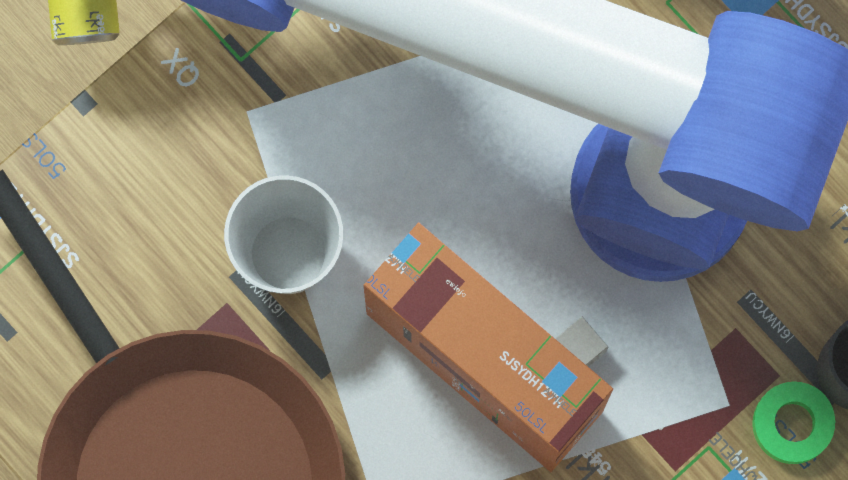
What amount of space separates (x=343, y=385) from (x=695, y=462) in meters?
0.28

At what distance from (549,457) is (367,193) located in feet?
0.90

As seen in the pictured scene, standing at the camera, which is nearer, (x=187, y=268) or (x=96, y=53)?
(x=187, y=268)

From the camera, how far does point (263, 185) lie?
2.80 meters

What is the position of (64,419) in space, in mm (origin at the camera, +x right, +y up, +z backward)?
(-281, -140, -2837)

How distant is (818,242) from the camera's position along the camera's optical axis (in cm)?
289.7

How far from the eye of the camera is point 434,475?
2867 millimetres

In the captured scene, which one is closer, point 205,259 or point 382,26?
point 382,26

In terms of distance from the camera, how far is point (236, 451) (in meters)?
2.87

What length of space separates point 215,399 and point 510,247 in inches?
10.38

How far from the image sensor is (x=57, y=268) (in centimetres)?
283.4

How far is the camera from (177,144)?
9.543 feet

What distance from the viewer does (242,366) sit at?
112.64 inches

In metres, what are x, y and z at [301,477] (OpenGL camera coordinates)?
(-0.096, -0.187, -2.863)

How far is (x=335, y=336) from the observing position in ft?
9.46

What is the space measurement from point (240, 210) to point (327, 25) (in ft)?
0.65

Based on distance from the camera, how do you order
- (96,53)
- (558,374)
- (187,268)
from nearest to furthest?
(558,374) → (187,268) → (96,53)

